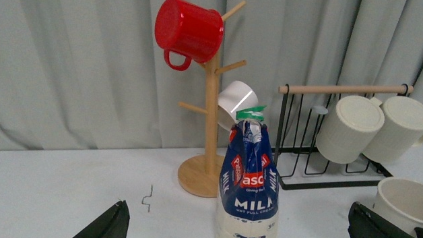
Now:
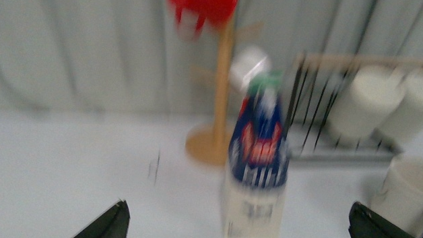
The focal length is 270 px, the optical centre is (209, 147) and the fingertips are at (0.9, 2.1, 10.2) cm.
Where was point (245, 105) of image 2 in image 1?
[233, 139]
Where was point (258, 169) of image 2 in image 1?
[248, 201]
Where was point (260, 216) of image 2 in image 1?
out of view
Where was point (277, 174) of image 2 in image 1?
[267, 205]
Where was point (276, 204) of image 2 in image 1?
[269, 235]
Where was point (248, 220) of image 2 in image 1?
out of view
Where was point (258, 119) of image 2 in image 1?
[246, 152]
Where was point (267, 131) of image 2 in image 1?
[254, 165]
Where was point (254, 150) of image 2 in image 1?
[243, 182]
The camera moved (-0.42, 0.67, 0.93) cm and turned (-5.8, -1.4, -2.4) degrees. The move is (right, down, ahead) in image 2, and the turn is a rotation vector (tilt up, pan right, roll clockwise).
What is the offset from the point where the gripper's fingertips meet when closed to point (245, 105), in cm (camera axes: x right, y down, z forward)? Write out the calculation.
Same point in image 1: (233, 139)
Lens distortion: small
Without the rotation = (233, 139) rotated by (5.8, 1.4, 2.4) degrees = (241, 113)
Shift in y = 113 − 105 = 8 px, too small to triangulate
Depth by eye ≈ 31.4 cm
Right of the camera = (x − centre x) × depth ÷ focal length = (245 − 209) × 31.4 ÷ 270 = 4.2 cm
Down from the camera = (y − centre y) × depth ÷ focal length = (105 − 147) × 31.4 ÷ 270 = -4.9 cm
Offset = (right, down, depth) − fingertips = (4.2, -4.9, 31.4) − (0.9, 2.1, 10.2) = (3.3, -7.0, 21.2) cm
Between the fingers? no
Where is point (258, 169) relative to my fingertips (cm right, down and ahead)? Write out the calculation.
Same point in image 1: (248, 201)
Lens distortion: small
Without the rotation = (248, 201) rotated by (5.8, 1.4, 2.4) degrees = (252, 175)
Shift in x = 252 − 258 = -6 px, too small to triangulate
Depth by eye ≈ 26.2 cm
Right of the camera = (x − centre x) × depth ÷ focal length = (258 − 209) × 26.2 ÷ 270 = 4.8 cm
Down from the camera = (y − centre y) × depth ÷ focal length = (169 − 147) × 26.2 ÷ 270 = 2.1 cm
Offset = (right, down, depth) − fingertips = (4.8, 2.1, 26.2) − (0.9, 2.1, 10.2) = (3.9, 0.0, 16.0) cm
Between the fingers? no
